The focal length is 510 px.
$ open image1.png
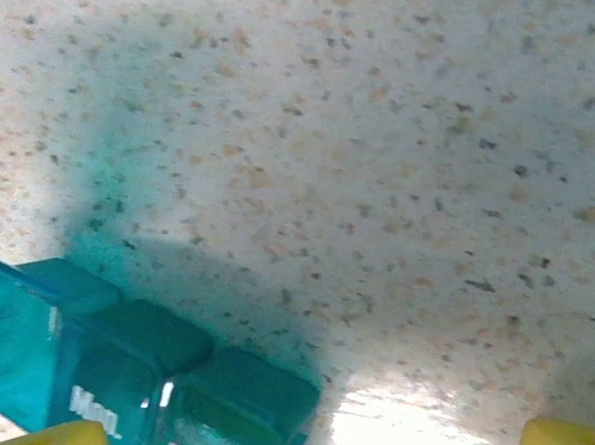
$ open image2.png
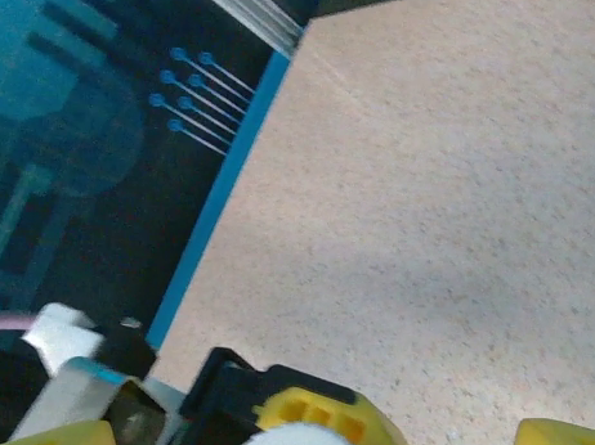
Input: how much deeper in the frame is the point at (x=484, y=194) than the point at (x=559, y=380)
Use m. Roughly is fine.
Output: around 0.10 m
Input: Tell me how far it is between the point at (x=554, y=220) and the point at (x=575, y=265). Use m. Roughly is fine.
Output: around 0.04 m
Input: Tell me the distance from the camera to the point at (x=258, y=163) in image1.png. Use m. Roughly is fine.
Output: around 0.11 m
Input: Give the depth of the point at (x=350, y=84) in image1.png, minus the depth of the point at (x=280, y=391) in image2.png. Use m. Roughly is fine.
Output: -0.09 m
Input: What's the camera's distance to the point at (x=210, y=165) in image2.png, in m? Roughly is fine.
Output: around 0.80 m
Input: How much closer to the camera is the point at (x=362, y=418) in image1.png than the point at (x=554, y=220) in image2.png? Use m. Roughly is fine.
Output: 0.26 m
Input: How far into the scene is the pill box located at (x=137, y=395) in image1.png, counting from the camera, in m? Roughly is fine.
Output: around 0.11 m
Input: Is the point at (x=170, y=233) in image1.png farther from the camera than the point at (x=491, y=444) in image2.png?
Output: no
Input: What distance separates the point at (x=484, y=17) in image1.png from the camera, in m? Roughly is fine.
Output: around 0.09 m
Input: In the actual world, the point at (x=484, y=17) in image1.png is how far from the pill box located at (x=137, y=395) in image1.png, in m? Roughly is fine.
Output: around 0.10 m
